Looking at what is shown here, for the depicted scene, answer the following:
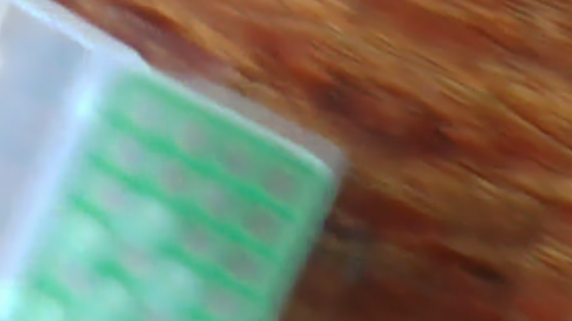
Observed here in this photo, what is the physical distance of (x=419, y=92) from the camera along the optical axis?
18.41 inches

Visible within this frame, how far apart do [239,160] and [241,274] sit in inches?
1.67

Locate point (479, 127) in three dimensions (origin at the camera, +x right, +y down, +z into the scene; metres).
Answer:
(0.097, -0.017, 0.464)

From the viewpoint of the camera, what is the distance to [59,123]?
19.53 inches

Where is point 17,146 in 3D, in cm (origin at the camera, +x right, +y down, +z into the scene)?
(-13.8, -0.8, 50.2)

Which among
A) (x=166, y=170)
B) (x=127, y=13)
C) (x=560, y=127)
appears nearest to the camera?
(x=166, y=170)

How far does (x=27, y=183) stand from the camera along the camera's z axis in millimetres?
502

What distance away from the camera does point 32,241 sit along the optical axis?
1.190 feet

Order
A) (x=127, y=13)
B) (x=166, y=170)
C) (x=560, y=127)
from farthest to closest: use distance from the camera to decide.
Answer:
(x=127, y=13) → (x=560, y=127) → (x=166, y=170)

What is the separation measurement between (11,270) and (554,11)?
0.909ft

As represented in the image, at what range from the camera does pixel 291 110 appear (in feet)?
1.569

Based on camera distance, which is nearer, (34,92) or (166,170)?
(166,170)

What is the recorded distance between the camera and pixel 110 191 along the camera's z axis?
35.3cm

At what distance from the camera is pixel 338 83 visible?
1.554 ft

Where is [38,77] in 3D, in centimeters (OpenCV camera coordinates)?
(-12.7, -4.3, 49.8)

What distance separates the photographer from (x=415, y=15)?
46.6 cm

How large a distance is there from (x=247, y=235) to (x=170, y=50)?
0.167 meters

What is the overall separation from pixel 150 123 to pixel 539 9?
0.213 metres

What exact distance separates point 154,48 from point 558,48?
0.205 meters

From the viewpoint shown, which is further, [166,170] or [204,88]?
[204,88]

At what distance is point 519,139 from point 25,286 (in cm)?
24.2

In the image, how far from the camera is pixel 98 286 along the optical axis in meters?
0.354
